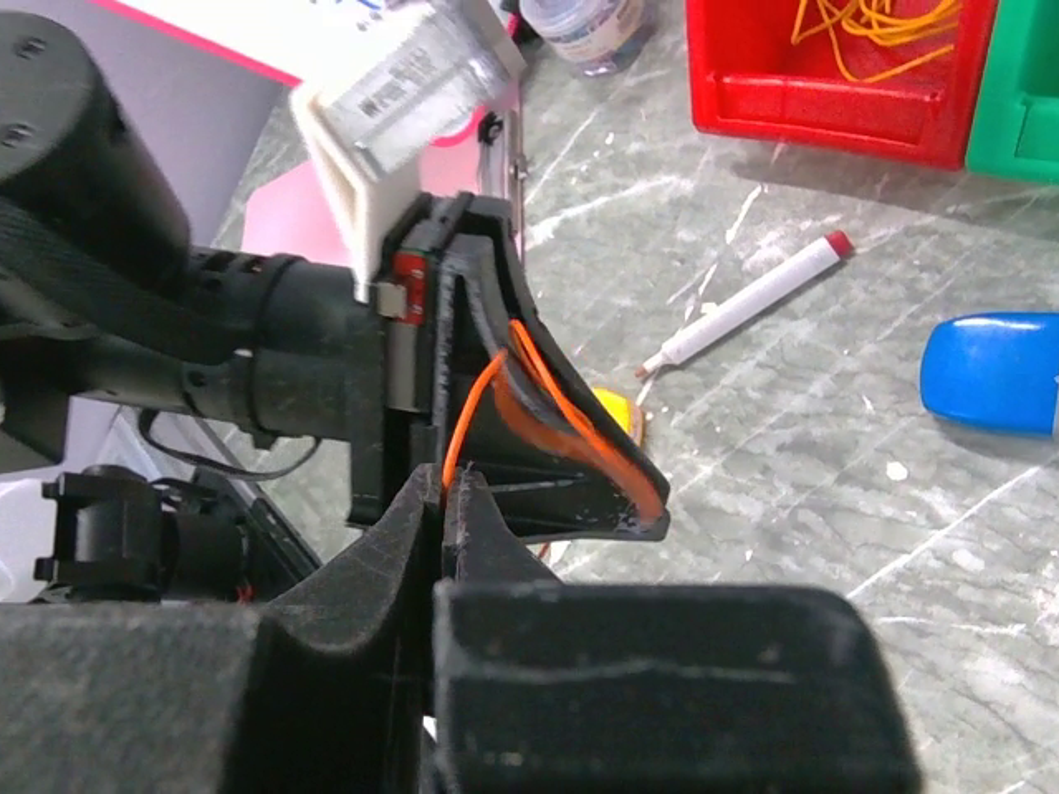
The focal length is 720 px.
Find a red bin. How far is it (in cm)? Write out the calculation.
Location: (773, 91)
Endpoints: (690, 84), (978, 84)
Span in pixels = 978 - 690 = 288 px
Actual span ≈ 11.7 cm
Distance from the camera = focal length × actual span / span in pixels = 720 × 11.7 / 288 = 29.2 cm
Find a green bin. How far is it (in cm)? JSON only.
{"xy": [1054, 133], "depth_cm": 23.8}
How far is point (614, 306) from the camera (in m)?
0.387
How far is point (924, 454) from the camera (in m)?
0.279
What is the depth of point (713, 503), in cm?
32.8
